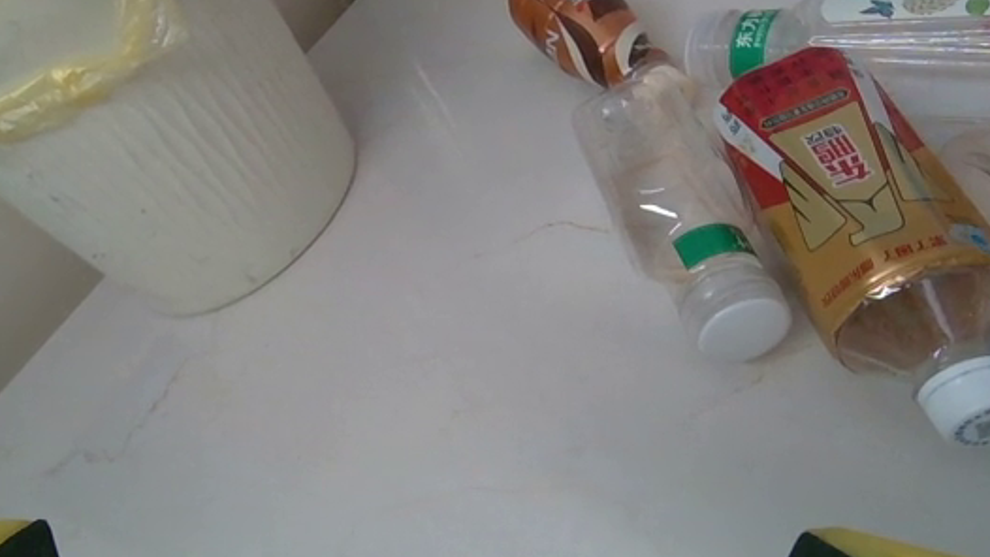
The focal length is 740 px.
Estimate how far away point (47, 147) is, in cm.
41.6
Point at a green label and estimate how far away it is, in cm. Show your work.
Position in the image: (702, 243)
Edge pixels: (679, 252), (744, 235)
Size in the image = √((744 − 679)² + (252 − 235)²) = 67 px
Real size ≈ 2.8 cm
Depth = focal length × real size ÷ size in the image = 740 × 2.8 ÷ 67 = 30.9 cm
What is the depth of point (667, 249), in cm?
32.8
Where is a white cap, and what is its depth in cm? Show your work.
Position in the image: (966, 399)
Edge pixels: (965, 360), (965, 443)
Size in the image = 443 − 360 = 83 px
Real size ≈ 2.7 cm
Depth = focal length × real size ÷ size in the image = 740 × 2.7 ÷ 83 = 24.1 cm
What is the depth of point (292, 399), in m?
0.449
